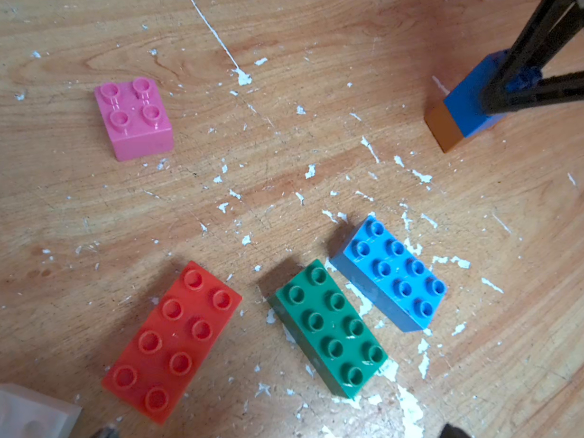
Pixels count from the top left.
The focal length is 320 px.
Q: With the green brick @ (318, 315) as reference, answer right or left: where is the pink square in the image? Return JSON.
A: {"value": "left"}
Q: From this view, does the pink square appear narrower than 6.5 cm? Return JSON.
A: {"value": true}
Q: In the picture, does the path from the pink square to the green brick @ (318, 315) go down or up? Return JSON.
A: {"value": "down"}
